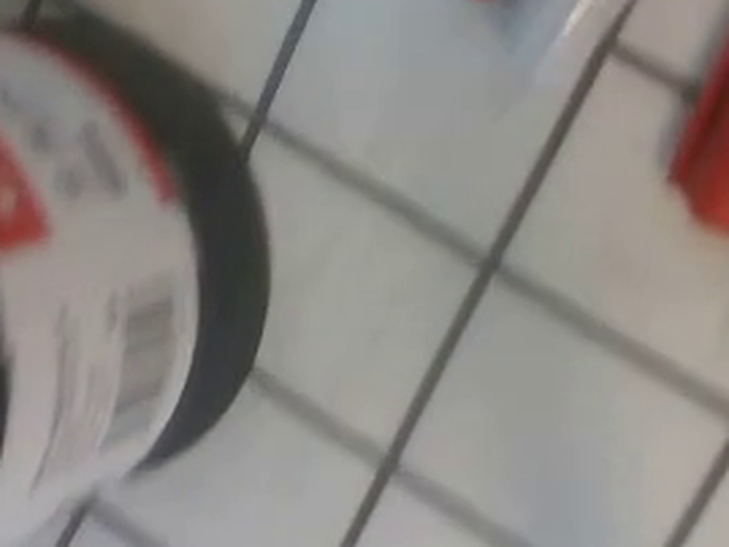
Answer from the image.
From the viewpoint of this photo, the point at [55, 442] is 0.23 meters away.
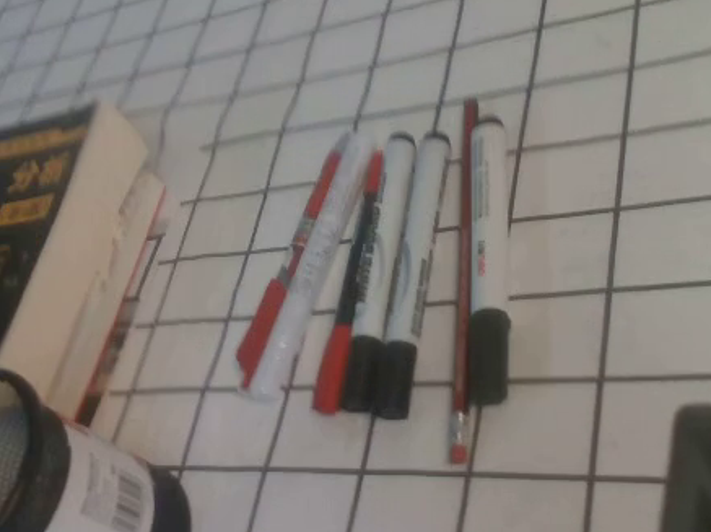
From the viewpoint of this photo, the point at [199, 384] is 0.48 meters away.
